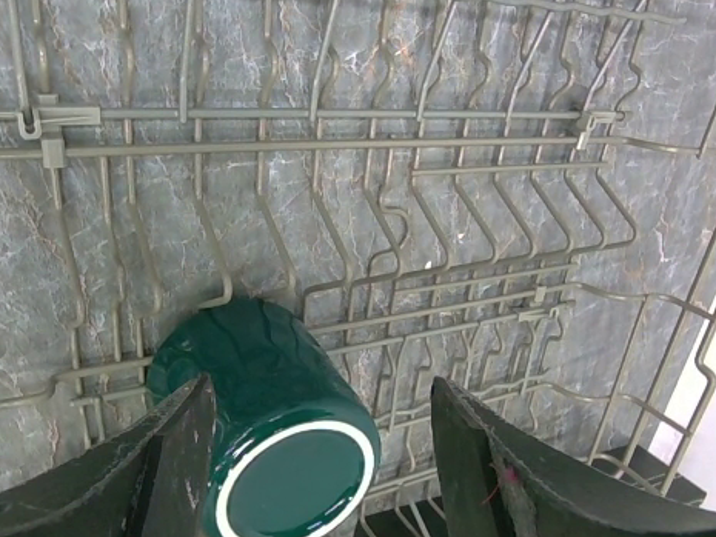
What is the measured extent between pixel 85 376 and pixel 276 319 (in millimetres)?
91

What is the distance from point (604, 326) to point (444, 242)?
0.209 m

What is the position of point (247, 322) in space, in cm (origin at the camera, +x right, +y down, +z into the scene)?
(-5.1, 2.5, 27.5)

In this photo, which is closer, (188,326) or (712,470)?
(188,326)

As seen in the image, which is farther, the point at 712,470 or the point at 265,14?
the point at 712,470

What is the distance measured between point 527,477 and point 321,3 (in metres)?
0.235

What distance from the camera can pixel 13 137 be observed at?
0.222 meters

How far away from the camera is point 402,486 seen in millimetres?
430

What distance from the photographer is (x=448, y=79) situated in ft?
1.036

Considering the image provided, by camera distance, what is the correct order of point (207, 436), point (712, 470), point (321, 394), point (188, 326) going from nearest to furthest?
1. point (207, 436)
2. point (321, 394)
3. point (188, 326)
4. point (712, 470)

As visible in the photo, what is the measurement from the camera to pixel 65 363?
0.266 metres

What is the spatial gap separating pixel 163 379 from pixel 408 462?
221 millimetres

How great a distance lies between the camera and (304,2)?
0.262 m

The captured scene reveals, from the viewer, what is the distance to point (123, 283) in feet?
0.826

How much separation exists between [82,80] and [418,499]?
0.365m

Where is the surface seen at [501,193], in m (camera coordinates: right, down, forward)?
(0.084, -0.044, 0.362)

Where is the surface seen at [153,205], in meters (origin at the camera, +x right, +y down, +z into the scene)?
(-0.089, -0.027, 0.260)

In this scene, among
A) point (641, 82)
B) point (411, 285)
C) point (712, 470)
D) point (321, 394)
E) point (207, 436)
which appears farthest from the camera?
point (712, 470)

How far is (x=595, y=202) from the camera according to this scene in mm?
417

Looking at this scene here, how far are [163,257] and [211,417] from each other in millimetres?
147

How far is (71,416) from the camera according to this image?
0.908ft

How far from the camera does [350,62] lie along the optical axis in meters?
0.283

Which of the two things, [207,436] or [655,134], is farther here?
[655,134]
